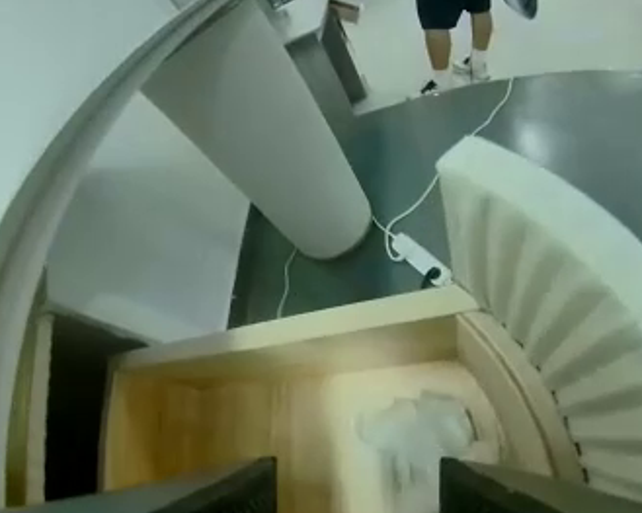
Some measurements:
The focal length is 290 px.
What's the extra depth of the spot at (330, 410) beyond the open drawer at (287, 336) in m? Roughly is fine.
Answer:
It's 0.06 m farther away.
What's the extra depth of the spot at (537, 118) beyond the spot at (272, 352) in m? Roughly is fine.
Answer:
It's 0.74 m farther away.
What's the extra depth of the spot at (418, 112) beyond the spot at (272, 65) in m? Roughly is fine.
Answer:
It's 0.66 m farther away.
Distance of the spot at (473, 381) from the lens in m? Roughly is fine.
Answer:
Around 0.17 m.
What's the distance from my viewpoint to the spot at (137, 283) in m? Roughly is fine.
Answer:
Depth: 0.74 m.
